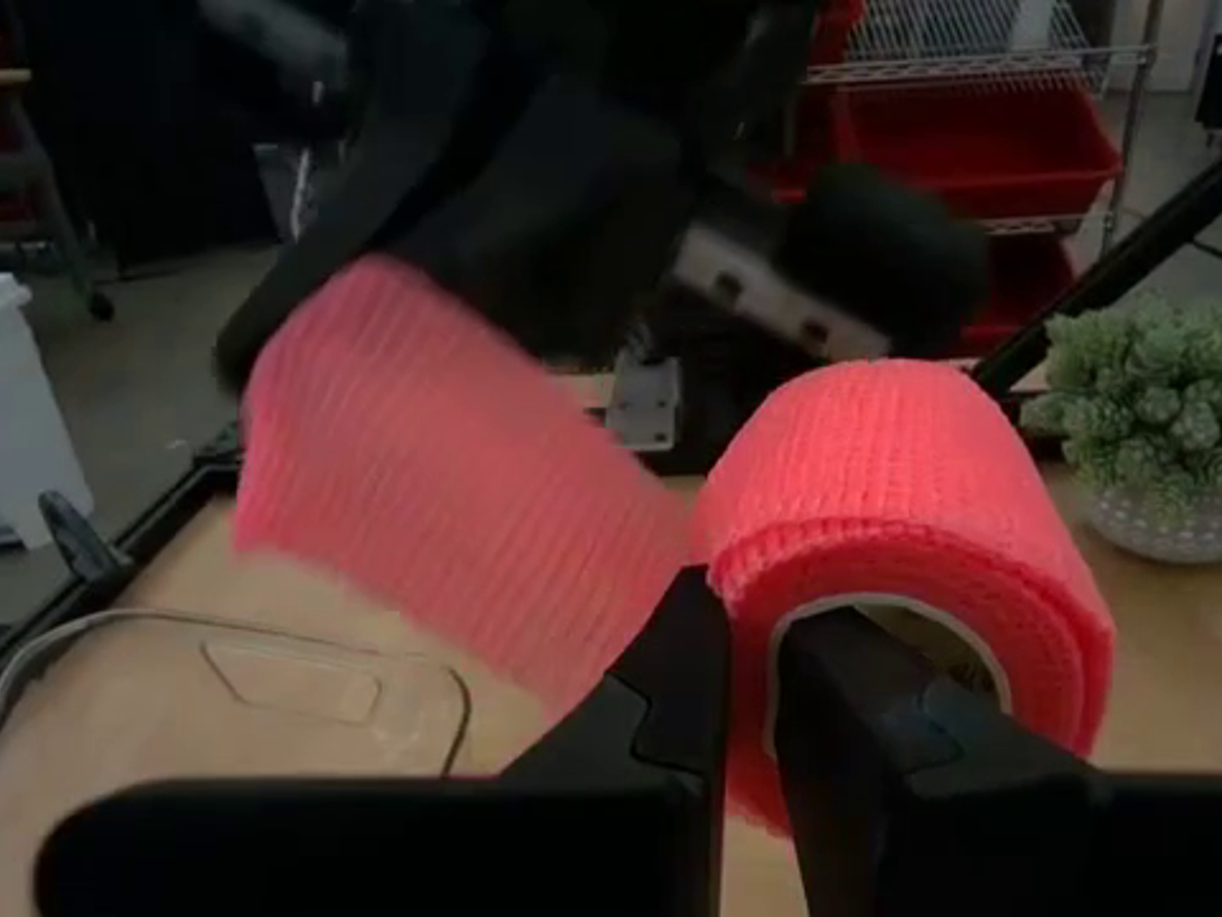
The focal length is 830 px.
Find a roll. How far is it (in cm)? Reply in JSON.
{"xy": [877, 508], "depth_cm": 8.9}
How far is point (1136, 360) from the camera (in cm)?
40.2
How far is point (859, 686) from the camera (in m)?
0.07
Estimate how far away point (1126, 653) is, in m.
0.40
